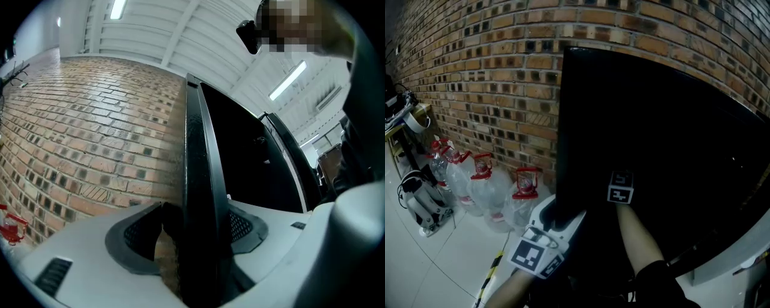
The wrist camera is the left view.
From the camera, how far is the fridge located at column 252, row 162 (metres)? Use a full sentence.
The fridge located at column 252, row 162 appears at a camera distance of 0.337 meters.
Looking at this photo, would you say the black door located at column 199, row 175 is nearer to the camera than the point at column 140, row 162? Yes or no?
Yes
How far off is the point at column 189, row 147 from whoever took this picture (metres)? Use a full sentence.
Measured from the camera, the point at column 189, row 147 is 0.096 meters away.
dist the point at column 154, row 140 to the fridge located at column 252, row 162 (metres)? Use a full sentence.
A string stretched from the point at column 154, row 140 to the fridge located at column 252, row 162 would measure 0.472 meters.
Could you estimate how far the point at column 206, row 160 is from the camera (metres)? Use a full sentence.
The point at column 206, row 160 is at a depth of 0.094 meters.
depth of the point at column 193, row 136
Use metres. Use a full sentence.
The point at column 193, row 136 lies at roughly 0.102 meters from the camera.
